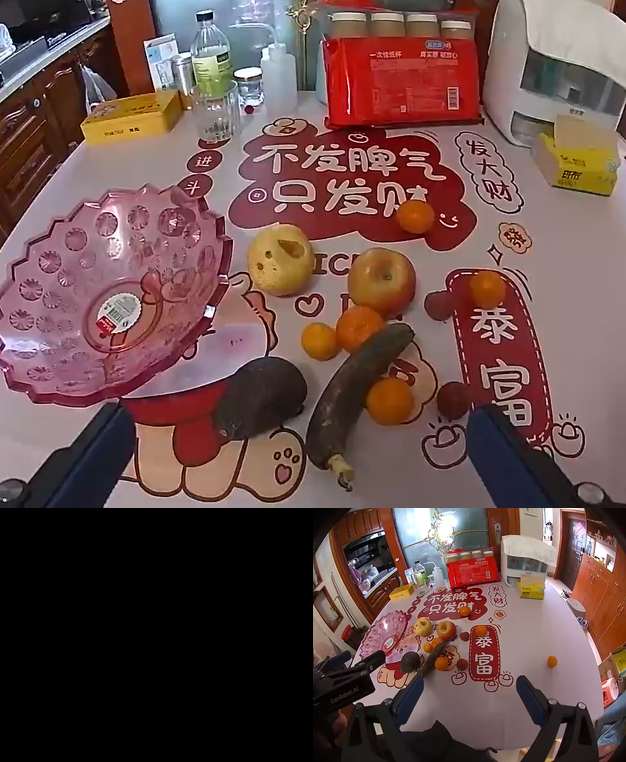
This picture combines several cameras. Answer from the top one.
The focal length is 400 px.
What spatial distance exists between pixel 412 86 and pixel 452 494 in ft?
1.91

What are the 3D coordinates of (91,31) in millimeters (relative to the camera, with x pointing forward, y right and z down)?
(1597, -1130, -1210)

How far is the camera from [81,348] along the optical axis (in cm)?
35.7

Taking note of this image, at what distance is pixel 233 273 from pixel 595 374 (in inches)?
16.52

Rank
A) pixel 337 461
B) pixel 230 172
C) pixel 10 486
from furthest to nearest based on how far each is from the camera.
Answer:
pixel 230 172 → pixel 337 461 → pixel 10 486

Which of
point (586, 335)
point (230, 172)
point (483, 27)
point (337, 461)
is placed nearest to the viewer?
point (337, 461)

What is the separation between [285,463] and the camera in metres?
0.29

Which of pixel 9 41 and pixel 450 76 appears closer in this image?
pixel 450 76

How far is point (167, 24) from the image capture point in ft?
2.25

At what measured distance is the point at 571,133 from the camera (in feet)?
1.77

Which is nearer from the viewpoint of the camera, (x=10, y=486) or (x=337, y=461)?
(x=10, y=486)

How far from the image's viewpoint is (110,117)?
642 millimetres

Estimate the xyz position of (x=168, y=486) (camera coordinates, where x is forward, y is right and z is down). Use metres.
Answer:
(0.272, -0.121, 0.192)

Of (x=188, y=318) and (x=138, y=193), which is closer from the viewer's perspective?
(x=188, y=318)

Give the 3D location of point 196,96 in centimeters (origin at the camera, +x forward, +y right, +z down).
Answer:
(59.6, -18.7, -26.5)

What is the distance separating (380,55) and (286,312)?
435 millimetres

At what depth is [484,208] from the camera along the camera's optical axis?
0.51 metres

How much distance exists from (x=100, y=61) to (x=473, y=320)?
2.19m

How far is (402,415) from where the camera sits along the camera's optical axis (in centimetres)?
29.5

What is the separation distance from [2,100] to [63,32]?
0.76 meters

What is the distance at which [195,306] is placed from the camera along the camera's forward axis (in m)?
0.36

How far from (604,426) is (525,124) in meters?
0.51

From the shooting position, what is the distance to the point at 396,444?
30.0cm
